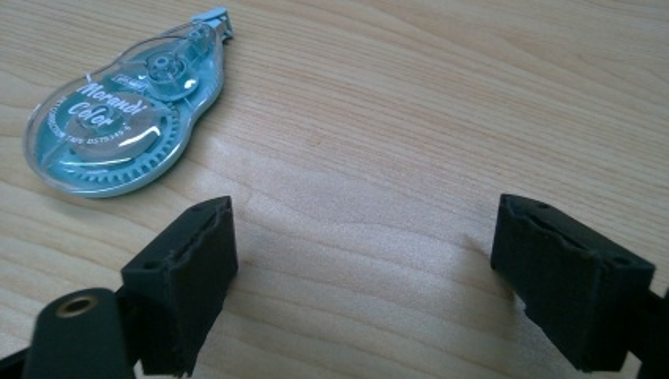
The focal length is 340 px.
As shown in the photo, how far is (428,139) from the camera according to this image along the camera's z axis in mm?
127

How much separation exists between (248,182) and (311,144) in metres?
0.027

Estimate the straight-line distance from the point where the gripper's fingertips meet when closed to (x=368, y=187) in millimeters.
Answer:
9

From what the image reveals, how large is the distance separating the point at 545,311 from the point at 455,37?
0.419 ft

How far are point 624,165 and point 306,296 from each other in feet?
0.396

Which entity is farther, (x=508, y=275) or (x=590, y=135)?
(x=590, y=135)

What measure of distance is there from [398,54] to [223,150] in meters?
0.086

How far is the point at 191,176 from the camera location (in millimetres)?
120

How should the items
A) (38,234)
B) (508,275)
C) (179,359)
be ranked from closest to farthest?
1. (179,359)
2. (508,275)
3. (38,234)

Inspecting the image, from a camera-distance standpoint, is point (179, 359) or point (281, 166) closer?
point (179, 359)

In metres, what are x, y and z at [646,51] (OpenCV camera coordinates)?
(0.138, -0.061, 0.151)

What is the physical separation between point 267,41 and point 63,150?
0.297ft

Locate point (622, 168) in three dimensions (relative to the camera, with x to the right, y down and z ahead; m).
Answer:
(0.103, -0.007, 0.121)

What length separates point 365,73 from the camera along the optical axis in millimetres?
144

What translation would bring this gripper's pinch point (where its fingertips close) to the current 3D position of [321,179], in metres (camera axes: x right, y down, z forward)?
(-0.013, -0.010, 0.007)

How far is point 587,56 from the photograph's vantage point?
149 millimetres

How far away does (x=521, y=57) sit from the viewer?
0.149 m

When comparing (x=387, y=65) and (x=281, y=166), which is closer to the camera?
(x=281, y=166)

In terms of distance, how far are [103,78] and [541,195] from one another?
0.524 ft

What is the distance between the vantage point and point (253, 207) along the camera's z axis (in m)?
0.114

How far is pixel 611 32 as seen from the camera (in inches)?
6.18

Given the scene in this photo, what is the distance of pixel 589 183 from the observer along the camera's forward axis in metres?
0.118

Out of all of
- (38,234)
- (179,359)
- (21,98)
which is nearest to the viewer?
(179,359)

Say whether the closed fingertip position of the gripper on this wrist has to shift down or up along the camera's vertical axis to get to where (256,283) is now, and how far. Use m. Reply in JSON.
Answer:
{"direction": "down", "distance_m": 0.022}

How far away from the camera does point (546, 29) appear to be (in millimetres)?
158

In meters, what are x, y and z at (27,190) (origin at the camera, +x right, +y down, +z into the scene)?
(-0.106, 0.000, 0.118)

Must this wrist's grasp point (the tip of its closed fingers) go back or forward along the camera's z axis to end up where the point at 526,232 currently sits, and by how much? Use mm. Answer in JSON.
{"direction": "back", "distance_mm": 37}
